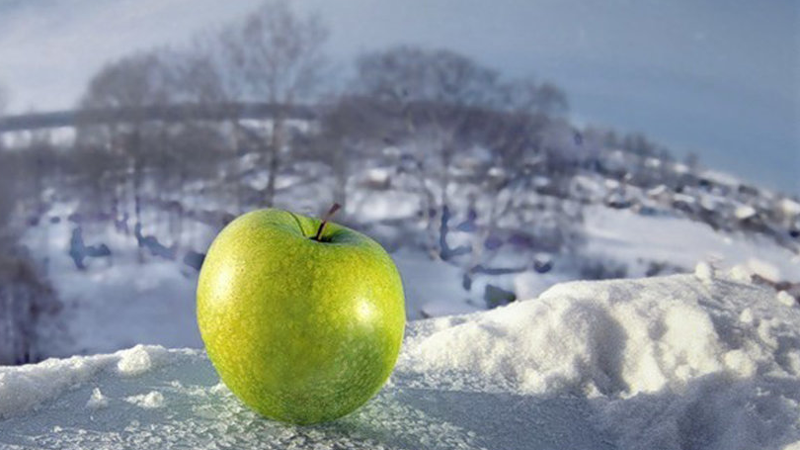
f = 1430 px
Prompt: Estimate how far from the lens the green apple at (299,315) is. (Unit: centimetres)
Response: 50.3 centimetres

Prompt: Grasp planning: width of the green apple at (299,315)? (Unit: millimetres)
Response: 74 millimetres

